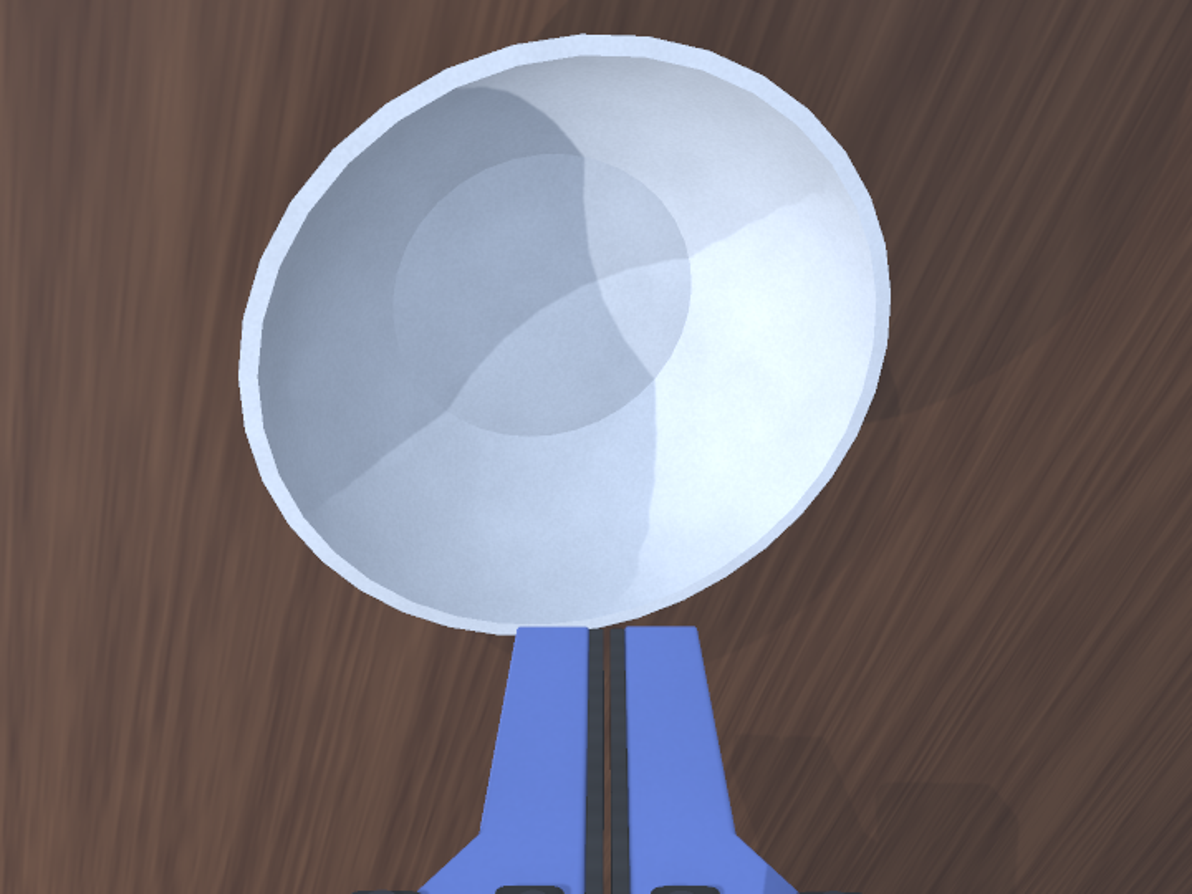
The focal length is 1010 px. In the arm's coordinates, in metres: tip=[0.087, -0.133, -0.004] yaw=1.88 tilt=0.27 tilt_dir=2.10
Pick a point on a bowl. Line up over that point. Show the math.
Bowl: pixel (565, 333)
Going straight down, the gripper lands at: (492, 357)
Error right in the image ~ 0.016 m
Error up in the image ~ 0.003 m
Image right, in the arm's axes = (cos(yaw), sin(yaw)) = (cos(1.88), sin(1.88)) = (-0.304, 0.953)
Image up, in the arm's axes = (-sin(yaw), cos(yaw)) = (-0.953, -0.304)
Move = error right * image right + error up * image up = 0.016 * (-0.304, 0.953) + 0.003 * (-0.953, -0.304) = (-0.008, 0.014) m
Target = tip + move = (0.087, -0.133) + (-0.008, 0.014) = (0.079, -0.119) m
Distance to move = sqrt((-0.008)**2 + 0.014**2) = 0.016 m
Lined up before the move (within 0.02 m)? 0.016 < 0.02, so yes
